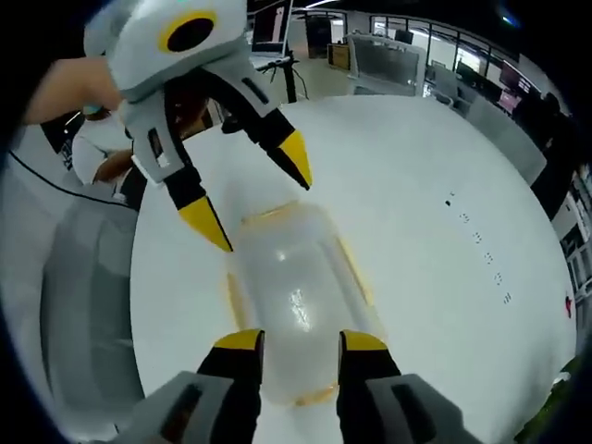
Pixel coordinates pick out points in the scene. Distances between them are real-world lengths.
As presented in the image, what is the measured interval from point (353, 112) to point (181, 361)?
25.72 inches

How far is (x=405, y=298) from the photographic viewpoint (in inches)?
8.10

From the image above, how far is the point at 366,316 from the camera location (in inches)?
7.97

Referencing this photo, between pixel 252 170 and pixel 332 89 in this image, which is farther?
pixel 332 89

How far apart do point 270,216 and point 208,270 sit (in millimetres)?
120

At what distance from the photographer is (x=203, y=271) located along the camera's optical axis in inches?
9.87

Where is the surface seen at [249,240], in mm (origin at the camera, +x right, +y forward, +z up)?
(-68, 268, -7)

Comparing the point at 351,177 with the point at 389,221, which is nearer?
the point at 389,221

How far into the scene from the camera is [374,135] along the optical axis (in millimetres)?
378

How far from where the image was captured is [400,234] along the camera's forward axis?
250 mm

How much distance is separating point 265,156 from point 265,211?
5.58 inches

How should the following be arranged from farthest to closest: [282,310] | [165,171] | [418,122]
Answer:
[418,122] > [282,310] > [165,171]

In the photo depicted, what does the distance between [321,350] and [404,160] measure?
366 mm

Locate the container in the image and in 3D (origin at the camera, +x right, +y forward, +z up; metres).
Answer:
(296, 296), at (-0.001, 0.224, -0.072)

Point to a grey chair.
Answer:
(83, 304)

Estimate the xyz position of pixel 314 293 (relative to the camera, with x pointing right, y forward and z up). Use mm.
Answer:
(19, 224, -68)

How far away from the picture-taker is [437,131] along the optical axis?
0.396m

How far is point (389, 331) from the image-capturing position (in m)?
0.189

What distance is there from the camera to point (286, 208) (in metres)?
0.290
